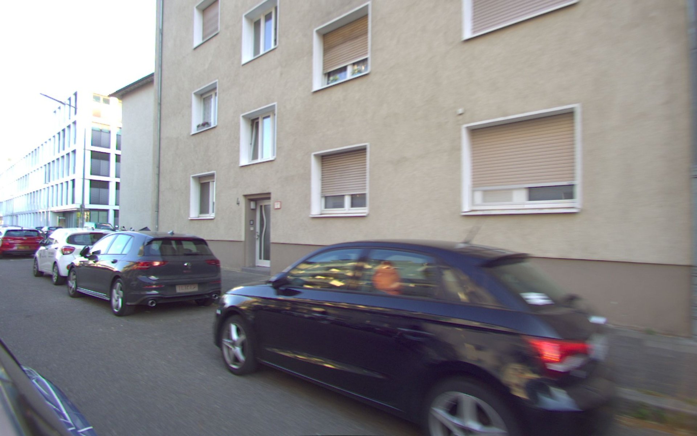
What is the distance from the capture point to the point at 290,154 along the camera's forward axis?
9.67 m

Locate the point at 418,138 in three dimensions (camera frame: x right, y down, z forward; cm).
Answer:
(148, -150, 714)

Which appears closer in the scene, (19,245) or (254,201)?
(254,201)

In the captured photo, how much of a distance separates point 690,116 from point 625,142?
2.27 feet

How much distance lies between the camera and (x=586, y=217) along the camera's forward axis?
527 centimetres

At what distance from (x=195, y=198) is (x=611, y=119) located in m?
12.5

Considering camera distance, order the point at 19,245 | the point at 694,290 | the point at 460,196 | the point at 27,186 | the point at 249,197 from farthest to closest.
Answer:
the point at 27,186 > the point at 19,245 > the point at 249,197 > the point at 460,196 > the point at 694,290

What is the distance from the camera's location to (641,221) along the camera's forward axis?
4869mm

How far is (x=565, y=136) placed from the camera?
573 cm

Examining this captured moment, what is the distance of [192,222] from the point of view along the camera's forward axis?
13195 mm

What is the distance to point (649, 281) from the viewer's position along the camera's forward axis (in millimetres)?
4785

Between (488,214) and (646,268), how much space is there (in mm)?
2173

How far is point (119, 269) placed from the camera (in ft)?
20.0

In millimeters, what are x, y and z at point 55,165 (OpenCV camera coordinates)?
(-39068, -6817, 49214)

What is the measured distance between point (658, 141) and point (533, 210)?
71.9 inches

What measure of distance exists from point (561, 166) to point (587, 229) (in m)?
1.06

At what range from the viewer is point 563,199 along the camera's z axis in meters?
5.85

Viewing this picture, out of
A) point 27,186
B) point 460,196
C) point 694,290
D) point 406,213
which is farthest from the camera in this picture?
point 27,186

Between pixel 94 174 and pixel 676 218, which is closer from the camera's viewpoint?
pixel 676 218

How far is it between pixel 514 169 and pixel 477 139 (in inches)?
35.2

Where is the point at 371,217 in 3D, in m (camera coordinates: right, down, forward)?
(0.61, 0.02, 7.88)

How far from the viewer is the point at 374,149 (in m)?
7.81

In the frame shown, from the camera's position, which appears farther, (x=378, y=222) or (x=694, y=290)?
(x=378, y=222)
